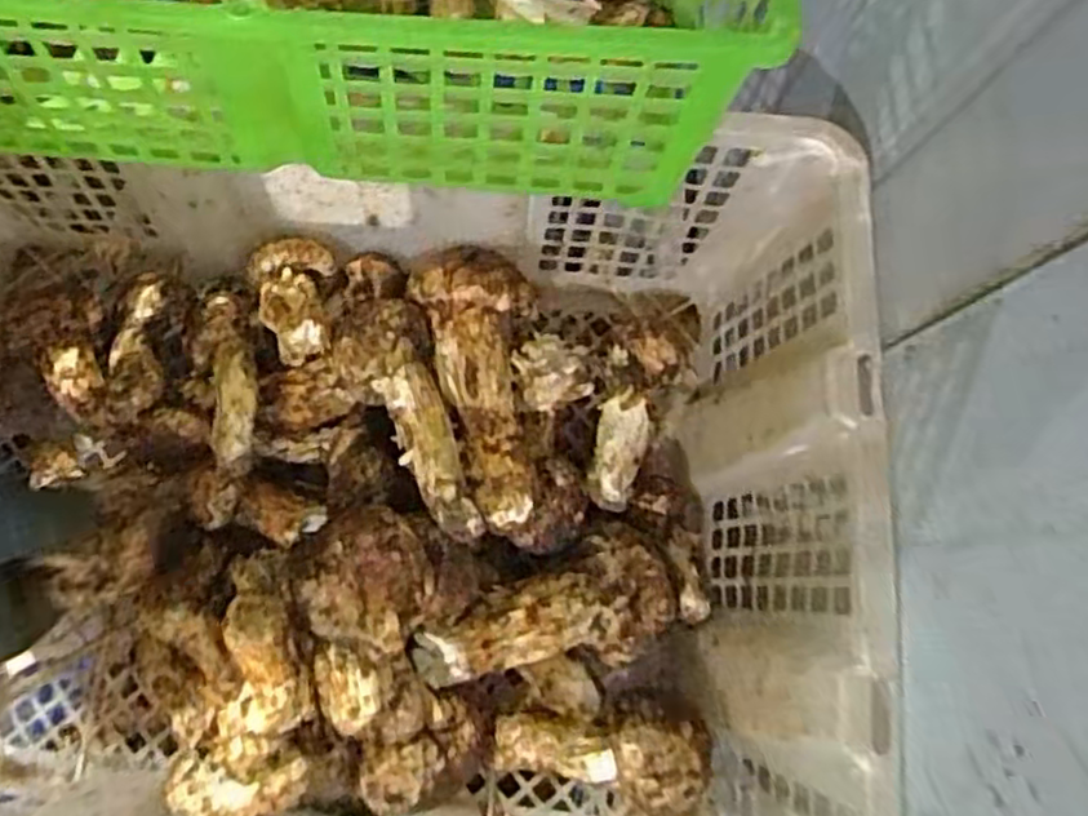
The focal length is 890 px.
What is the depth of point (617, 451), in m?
0.46
